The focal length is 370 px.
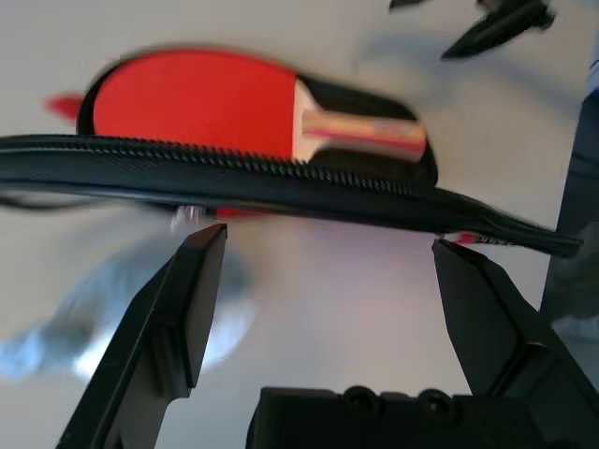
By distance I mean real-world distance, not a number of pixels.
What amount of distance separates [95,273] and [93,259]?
0.036ft

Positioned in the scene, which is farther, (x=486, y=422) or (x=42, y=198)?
(x=42, y=198)

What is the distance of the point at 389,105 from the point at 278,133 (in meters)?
0.12

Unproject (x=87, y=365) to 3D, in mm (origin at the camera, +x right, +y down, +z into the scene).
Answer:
(-130, 85, 225)

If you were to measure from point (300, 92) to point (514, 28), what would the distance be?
0.567 feet

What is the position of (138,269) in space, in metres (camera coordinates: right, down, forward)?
(-0.112, 0.030, 0.256)

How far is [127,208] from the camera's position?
0.898ft

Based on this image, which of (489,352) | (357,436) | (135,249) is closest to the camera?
(357,436)

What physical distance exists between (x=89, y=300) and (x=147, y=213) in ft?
0.23

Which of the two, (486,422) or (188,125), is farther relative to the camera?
(188,125)

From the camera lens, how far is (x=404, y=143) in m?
0.31

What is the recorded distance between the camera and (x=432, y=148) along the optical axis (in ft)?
1.14

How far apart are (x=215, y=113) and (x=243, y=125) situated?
27 millimetres

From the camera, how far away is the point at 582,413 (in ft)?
0.22

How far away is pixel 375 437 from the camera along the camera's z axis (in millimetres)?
56

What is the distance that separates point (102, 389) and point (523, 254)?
0.33 metres

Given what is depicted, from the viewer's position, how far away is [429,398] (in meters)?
0.06

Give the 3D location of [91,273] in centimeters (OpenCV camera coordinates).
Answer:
(-14.2, 3.2, 25.1)

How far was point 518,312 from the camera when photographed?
0.08 m

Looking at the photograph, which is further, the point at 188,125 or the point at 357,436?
the point at 188,125

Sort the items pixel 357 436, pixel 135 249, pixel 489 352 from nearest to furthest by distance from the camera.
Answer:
1. pixel 357 436
2. pixel 489 352
3. pixel 135 249

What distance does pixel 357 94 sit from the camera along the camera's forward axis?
1.168 ft

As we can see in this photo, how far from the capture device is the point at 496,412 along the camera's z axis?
6.1 centimetres
